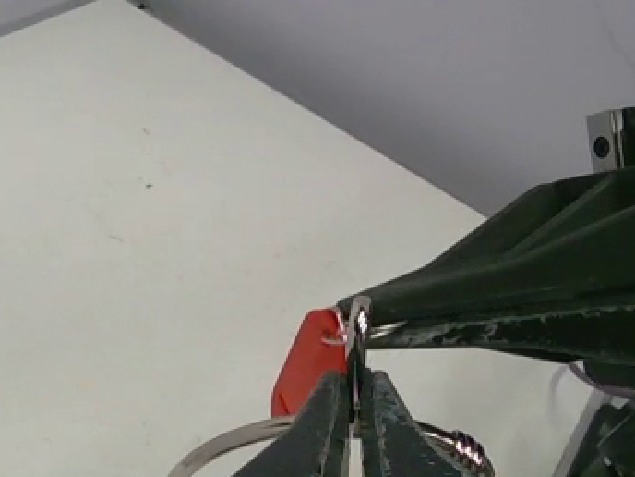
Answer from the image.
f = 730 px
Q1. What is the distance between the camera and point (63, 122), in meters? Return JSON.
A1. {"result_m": 0.728}

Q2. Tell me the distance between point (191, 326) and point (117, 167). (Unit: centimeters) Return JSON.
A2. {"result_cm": 19.7}

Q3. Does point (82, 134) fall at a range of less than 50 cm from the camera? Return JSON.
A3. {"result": false}

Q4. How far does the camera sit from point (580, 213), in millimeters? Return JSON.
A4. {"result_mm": 179}

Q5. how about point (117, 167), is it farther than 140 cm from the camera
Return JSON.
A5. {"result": false}

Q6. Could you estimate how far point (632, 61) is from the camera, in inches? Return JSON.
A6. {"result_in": 26.1}

